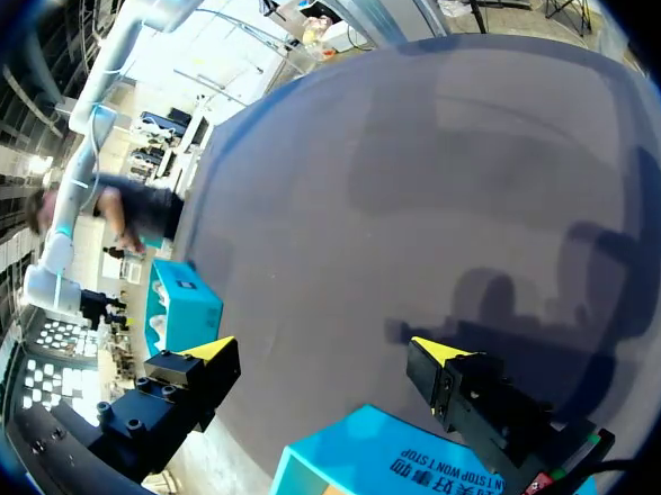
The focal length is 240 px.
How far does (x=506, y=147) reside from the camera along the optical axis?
214 mm

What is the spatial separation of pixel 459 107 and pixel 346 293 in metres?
0.316

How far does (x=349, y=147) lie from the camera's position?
1.222 ft

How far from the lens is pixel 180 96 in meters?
3.181

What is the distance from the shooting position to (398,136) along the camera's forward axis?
317 millimetres

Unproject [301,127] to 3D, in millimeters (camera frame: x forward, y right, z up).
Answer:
(475, -63, 265)

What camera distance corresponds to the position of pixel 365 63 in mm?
399

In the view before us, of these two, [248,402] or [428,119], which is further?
[248,402]

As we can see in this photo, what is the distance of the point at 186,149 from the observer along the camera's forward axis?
316.1 cm

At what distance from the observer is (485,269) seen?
0.215 m

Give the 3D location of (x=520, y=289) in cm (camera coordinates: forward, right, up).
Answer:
(18.5, 19.7, -4.2)

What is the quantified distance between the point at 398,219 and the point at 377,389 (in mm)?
219

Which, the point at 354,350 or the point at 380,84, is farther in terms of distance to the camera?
the point at 380,84

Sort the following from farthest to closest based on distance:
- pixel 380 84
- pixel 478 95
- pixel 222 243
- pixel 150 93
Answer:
pixel 150 93 → pixel 222 243 → pixel 380 84 → pixel 478 95

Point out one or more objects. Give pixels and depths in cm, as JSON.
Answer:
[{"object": "dark table", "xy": [439, 201], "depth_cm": 26.3}]

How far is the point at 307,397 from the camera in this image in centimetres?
31.7

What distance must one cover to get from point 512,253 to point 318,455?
27.4cm

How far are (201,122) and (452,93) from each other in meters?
4.391
